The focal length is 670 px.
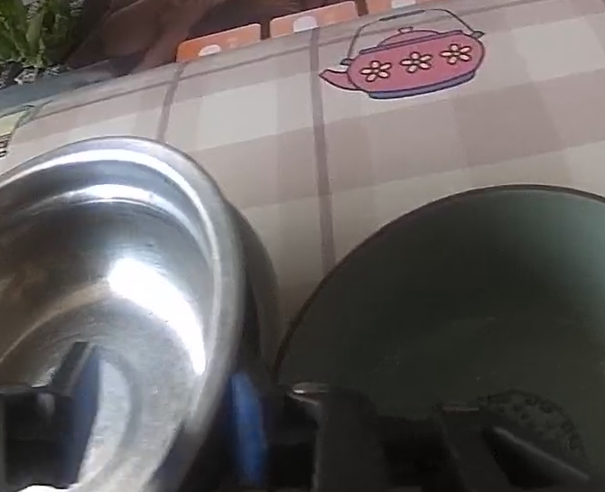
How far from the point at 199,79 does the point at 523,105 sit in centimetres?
15.9

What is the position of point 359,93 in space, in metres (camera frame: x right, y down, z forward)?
(0.026, -0.064, 0.283)

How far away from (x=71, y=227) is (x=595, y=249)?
0.160m

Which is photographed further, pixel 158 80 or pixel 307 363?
pixel 158 80

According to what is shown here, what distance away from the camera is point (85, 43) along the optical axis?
0.466m

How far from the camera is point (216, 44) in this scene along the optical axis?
41.8 centimetres

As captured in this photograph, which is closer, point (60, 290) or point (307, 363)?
point (307, 363)

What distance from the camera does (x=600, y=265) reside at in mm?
162

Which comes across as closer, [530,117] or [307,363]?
[307,363]

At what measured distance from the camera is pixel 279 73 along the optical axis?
1.013ft

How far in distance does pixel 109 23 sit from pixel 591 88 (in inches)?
14.20

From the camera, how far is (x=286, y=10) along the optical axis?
0.419 metres

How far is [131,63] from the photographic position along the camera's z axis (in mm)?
433

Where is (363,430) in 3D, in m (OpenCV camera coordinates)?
(0.009, 0.024, 0.087)

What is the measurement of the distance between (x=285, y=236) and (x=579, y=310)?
11.5cm

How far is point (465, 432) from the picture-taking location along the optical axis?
86 mm

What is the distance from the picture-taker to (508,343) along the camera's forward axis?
0.585ft

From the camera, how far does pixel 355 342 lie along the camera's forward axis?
170 mm

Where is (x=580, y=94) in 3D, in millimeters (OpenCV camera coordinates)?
(114, -58, 252)

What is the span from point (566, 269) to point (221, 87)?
198 millimetres

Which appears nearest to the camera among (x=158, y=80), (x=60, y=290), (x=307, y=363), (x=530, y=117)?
(x=307, y=363)

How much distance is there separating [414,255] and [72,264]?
0.114 metres

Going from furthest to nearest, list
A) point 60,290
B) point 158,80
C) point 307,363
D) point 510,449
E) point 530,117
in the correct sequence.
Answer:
point 158,80 > point 530,117 > point 60,290 > point 307,363 > point 510,449
